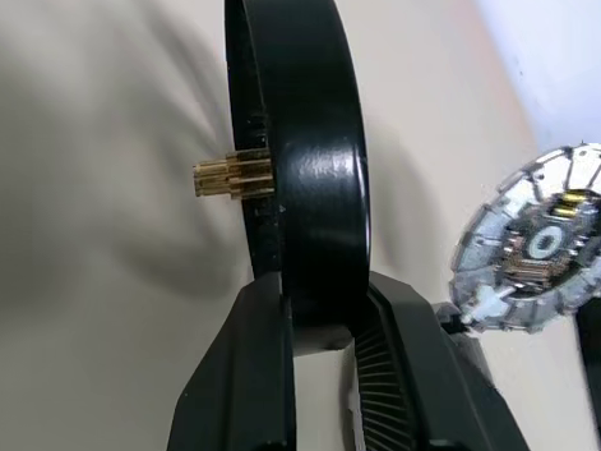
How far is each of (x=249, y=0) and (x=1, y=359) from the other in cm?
7.5

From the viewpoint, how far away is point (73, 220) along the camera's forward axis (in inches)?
4.02

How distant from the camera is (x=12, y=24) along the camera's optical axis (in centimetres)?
10.2

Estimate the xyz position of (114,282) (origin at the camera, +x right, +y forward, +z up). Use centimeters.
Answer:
(-4.0, 10.6, -1.3)

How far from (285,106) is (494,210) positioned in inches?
5.22

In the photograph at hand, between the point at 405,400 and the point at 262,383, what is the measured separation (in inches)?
0.72

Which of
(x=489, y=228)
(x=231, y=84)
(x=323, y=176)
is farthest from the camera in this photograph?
(x=489, y=228)

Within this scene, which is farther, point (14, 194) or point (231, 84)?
point (231, 84)

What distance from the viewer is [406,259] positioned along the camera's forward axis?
9.45 inches

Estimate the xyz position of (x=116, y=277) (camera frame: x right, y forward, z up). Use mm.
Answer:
(-40, 107, -12)

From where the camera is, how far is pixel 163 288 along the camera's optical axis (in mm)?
118

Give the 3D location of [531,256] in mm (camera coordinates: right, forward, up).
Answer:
(97, 214, -13)

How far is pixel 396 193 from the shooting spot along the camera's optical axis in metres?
0.250

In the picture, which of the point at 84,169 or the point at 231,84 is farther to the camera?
the point at 231,84

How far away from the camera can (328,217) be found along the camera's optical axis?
8.1cm

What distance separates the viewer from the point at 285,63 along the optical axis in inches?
3.22

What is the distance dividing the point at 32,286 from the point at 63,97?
0.043 meters

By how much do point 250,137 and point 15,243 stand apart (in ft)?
0.259

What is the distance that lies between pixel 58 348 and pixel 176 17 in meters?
0.102

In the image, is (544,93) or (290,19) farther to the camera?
(544,93)

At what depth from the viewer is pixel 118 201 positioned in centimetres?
11.2

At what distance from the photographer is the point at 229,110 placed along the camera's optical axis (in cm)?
15.8

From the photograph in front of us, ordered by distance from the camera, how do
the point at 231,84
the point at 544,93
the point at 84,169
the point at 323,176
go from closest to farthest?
the point at 323,176 < the point at 84,169 < the point at 231,84 < the point at 544,93
